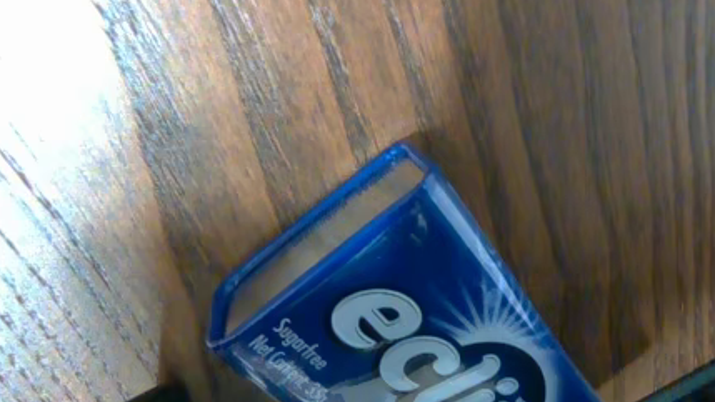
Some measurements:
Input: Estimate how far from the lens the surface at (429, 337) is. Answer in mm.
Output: The camera is 77 millimeters from the surface at (429, 337).
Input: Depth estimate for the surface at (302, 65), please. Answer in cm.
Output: 8.3 centimeters, roughly.
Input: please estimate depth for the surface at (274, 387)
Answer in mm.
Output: It's 77 millimeters away.
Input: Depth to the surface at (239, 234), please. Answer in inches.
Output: 3.6 inches.
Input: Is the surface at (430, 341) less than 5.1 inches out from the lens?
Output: yes
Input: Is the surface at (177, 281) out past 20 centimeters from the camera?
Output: no
